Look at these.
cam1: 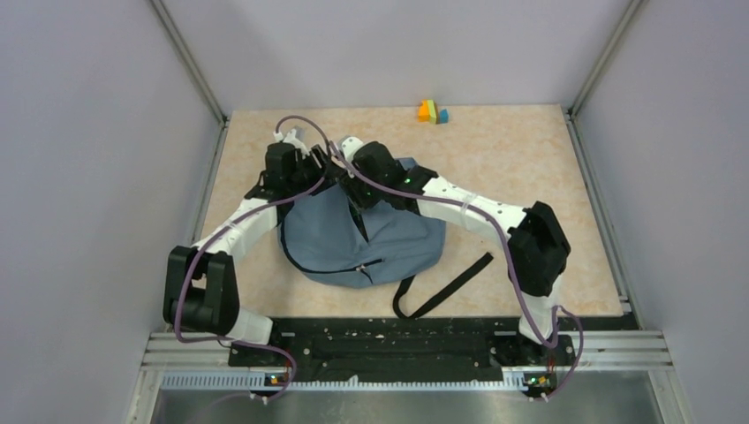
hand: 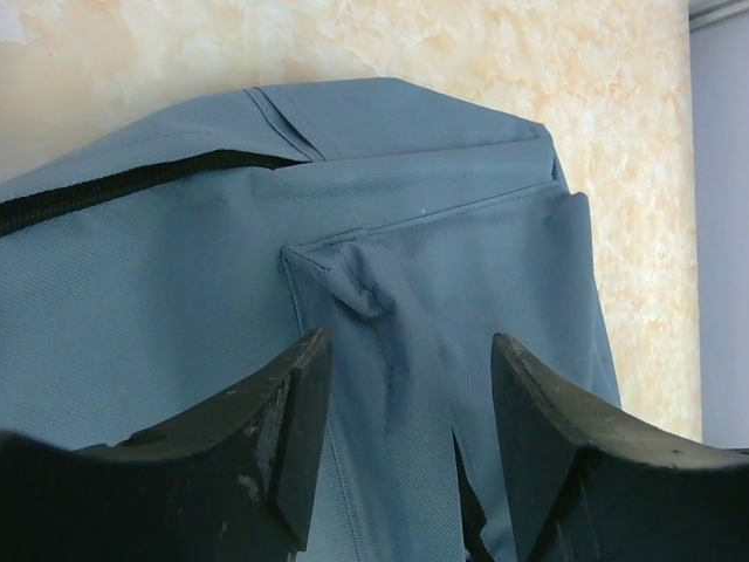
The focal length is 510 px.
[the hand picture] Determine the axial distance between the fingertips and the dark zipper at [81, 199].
3.9 cm
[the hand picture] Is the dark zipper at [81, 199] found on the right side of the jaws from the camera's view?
no
